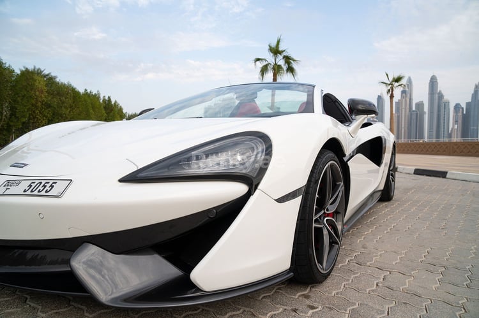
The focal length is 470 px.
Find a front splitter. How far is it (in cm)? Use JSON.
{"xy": [146, 279], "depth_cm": 178.6}
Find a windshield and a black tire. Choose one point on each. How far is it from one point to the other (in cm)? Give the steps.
Windshield: pixel (241, 102), depth ≈ 287.7 cm
Black tire: pixel (320, 221), depth ≈ 241.7 cm
Gap across the image ≈ 77.5 cm
Depth gap = 287.7 - 241.7 = 46.0 cm
Total distance = √(gap across the image² + depth gap²) = √(77.5² + 46.0²) = 90.1 cm
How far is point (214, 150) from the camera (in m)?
1.961
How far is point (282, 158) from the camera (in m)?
2.025
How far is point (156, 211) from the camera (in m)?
1.801
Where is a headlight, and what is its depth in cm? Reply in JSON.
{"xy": [212, 161], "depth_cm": 192.2}
